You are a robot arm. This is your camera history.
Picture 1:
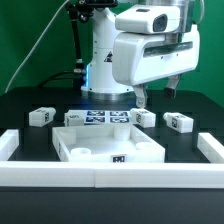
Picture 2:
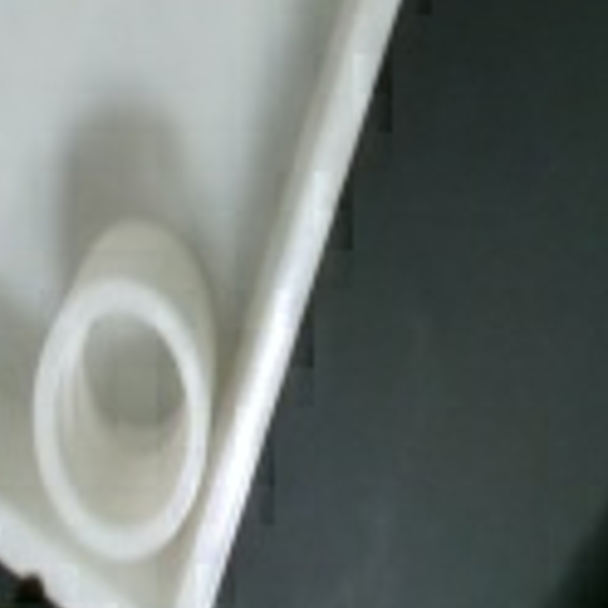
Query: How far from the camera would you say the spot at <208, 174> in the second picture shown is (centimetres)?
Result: ~17.0cm
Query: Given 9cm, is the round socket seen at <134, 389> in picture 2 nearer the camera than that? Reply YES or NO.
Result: NO
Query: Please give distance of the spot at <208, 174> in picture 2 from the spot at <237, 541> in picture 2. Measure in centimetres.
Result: ~5.0cm
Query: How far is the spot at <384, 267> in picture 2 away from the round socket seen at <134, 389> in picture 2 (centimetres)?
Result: ~5.8cm
